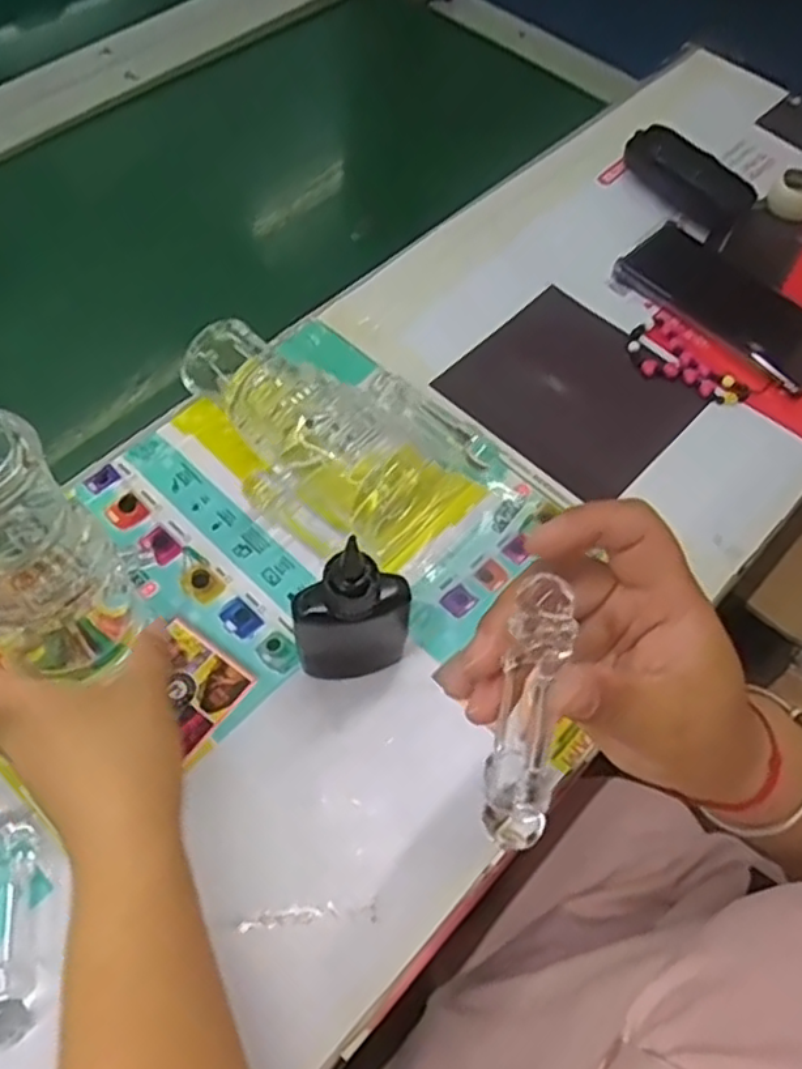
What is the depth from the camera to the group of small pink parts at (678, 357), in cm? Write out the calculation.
Opposite edges: (653, 315), (744, 402)
True size across the line of sight ≈ 8.8 cm
Size in the image = √((744 - 653)² + (402 - 315)²) = 126 px
Focal length ≈ 800 px
Distance from the camera = focal length × true size / size in the image = 800 × 8.8 / 126 = 55.9 cm
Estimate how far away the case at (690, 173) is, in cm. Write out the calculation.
Opposite edges: (632, 135), (741, 217)
True size across the line of sight ≈ 10.9 cm
Size in the image = √((741 - 632)² + (217 - 135)²) = 136 px
Distance from the camera = focal length × true size / size in the image = 800 × 10.9 / 136 = 64.1 cm
